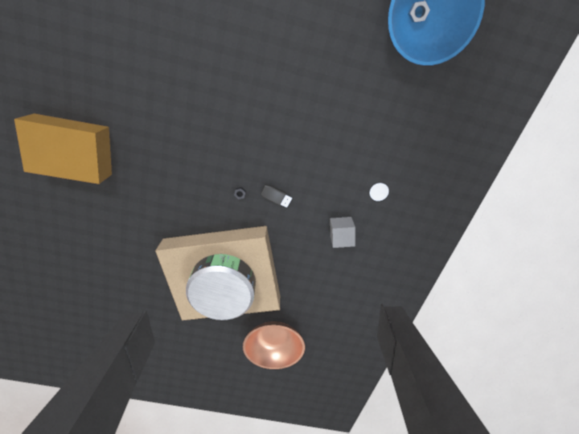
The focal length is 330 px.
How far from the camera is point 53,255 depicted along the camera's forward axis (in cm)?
46.4

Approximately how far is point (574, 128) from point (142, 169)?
1.273 metres

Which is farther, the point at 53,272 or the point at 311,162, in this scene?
the point at 53,272

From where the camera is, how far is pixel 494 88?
1.201 feet

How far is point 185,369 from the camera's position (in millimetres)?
570

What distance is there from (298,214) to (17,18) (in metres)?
0.360

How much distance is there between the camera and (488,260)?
128.0cm

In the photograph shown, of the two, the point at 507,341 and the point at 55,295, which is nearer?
the point at 55,295

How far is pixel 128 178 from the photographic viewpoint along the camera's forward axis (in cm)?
41.3

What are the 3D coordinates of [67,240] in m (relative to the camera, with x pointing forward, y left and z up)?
(0.453, 0.301, -0.032)

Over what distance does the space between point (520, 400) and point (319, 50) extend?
2.042 m

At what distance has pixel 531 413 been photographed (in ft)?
5.618

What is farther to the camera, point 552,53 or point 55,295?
point 55,295

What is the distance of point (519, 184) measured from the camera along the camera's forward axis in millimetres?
1138

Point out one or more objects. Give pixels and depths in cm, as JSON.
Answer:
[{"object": "coin", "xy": [379, 191], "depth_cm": 41.9}, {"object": "plug", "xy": [276, 195], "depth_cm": 41.6}, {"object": "box", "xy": [228, 243], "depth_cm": 42.0}, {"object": "bowl", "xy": [435, 30], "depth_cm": 33.7}, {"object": "can", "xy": [221, 287], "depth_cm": 40.7}, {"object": "cube", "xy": [342, 232], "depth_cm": 41.7}]

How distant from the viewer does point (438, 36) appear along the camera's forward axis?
0.339 metres

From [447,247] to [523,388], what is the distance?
1678mm

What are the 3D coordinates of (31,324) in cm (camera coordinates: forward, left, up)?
(52.2, 40.2, -16.8)
